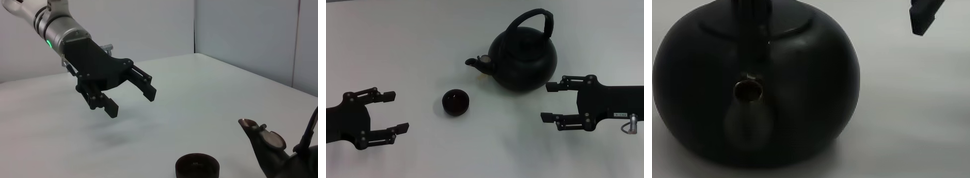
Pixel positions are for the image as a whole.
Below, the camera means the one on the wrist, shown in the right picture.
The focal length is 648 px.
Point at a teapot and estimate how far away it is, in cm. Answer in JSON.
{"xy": [758, 92], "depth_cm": 36.2}
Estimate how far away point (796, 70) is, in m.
0.375
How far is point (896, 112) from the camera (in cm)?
47.2
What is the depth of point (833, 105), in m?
0.383
